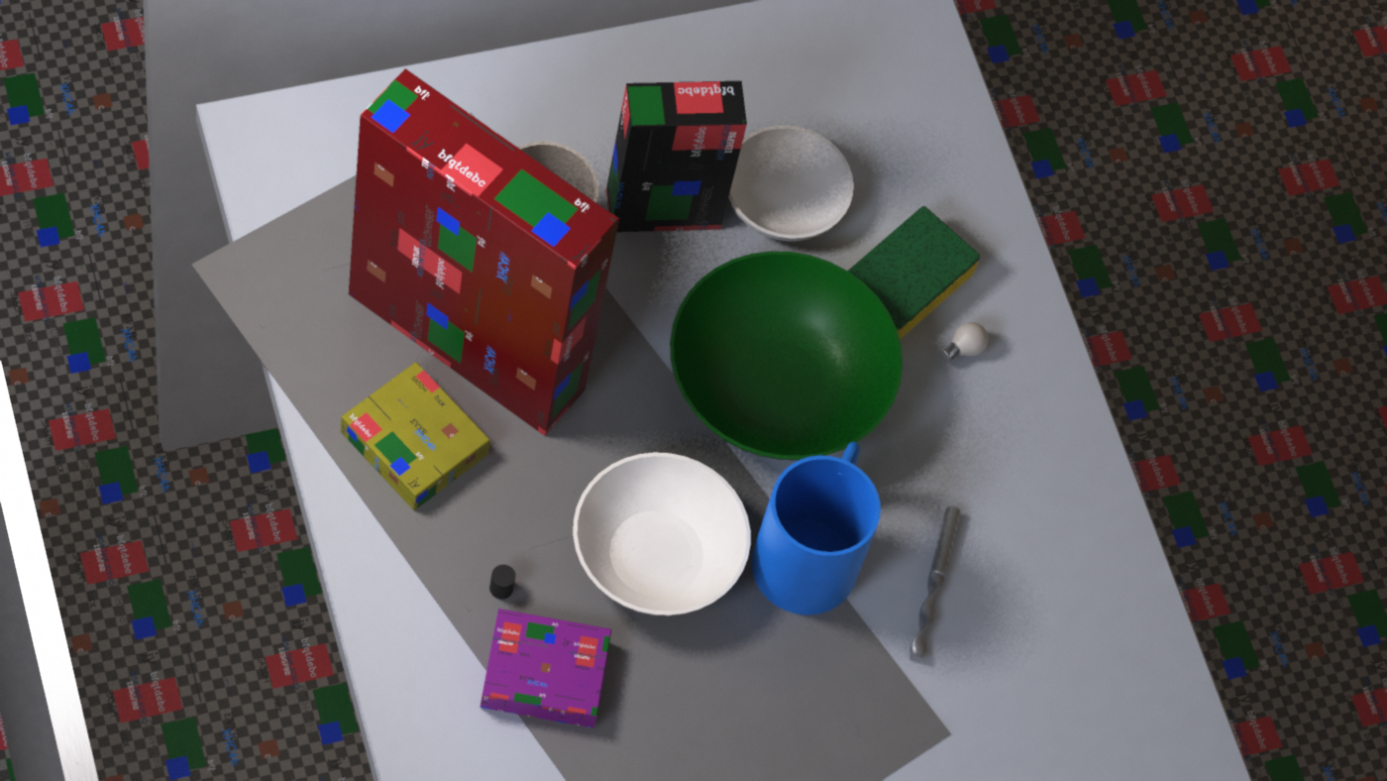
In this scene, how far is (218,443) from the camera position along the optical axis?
361.0 centimetres

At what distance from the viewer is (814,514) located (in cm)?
264.9

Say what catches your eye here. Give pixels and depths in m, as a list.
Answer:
- box (478,251): 2.509 m
- bulb (966,342): 2.724 m

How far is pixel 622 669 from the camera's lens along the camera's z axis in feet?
8.487

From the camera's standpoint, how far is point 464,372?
8.769 feet

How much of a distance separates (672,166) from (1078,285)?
4.026 ft

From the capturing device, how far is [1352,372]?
12.500ft

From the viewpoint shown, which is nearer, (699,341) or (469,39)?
(699,341)

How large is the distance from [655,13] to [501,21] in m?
0.148

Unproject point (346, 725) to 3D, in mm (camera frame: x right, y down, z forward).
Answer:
(-345, 334, 3485)

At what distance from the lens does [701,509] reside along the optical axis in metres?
2.638

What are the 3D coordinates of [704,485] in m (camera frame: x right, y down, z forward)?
(0.009, 0.071, 2.632)

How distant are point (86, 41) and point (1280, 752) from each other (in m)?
1.485

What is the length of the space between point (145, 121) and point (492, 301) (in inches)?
51.90

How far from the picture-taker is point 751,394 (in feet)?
8.861

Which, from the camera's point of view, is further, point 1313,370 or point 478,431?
point 1313,370

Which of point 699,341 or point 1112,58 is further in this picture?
point 1112,58

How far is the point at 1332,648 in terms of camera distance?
365.4 cm
